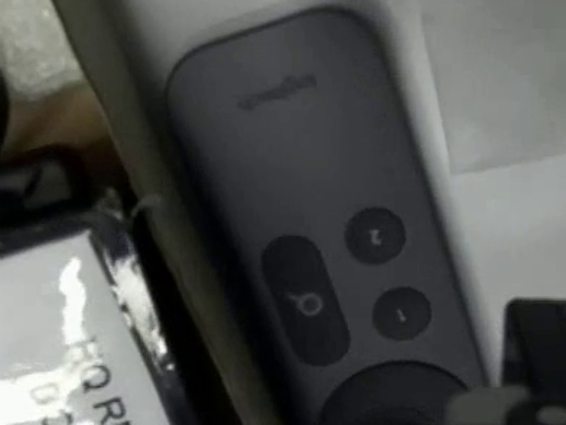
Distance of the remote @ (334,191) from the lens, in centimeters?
It's about 22.3cm away.
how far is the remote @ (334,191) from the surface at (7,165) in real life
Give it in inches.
About 2.7in.
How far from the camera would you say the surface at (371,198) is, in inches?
Looks like 8.8in.
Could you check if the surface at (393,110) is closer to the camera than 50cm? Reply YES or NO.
YES.
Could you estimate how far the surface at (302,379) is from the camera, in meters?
It's 0.239m away.
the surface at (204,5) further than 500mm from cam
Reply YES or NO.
NO.
